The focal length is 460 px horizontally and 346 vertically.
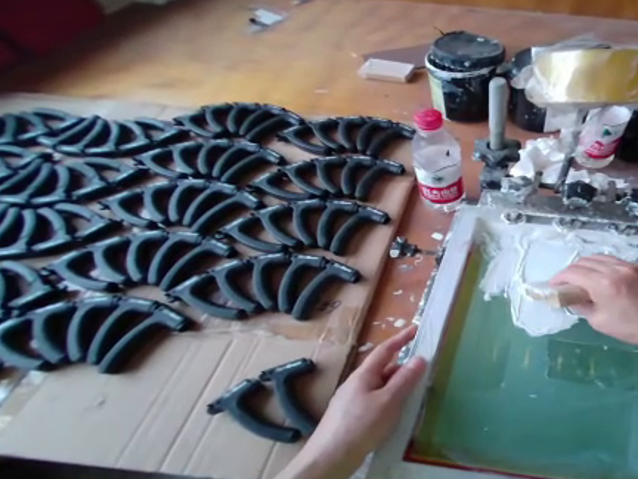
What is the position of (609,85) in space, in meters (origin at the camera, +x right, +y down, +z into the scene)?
(0.211, -0.156, 0.292)

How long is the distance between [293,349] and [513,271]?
11.40 inches

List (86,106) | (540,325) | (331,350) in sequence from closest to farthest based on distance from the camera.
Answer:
(540,325) < (331,350) < (86,106)

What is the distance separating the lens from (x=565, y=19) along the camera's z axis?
0.910 metres

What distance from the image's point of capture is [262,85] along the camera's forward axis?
99.6cm

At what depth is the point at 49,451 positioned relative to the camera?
61.7cm

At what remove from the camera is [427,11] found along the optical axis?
1.070m

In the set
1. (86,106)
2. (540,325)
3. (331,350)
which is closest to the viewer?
(540,325)

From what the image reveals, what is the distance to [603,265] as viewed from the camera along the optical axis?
325mm

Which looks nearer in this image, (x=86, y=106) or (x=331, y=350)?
(x=331, y=350)

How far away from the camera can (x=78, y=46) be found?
1301mm

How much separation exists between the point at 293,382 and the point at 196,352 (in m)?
0.134

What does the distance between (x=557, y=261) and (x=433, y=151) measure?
234 millimetres

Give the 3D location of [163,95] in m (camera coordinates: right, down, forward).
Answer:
(-0.273, -0.371, 1.044)

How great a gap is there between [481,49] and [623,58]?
0.456m

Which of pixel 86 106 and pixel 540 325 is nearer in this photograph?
pixel 540 325

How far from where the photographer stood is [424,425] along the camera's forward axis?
400mm

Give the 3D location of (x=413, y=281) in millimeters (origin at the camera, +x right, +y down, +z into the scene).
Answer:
(124, 75, 622)

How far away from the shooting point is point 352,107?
87.7 centimetres

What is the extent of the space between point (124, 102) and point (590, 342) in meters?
0.993

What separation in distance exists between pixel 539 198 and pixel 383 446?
0.329 metres

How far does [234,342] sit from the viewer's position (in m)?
0.631
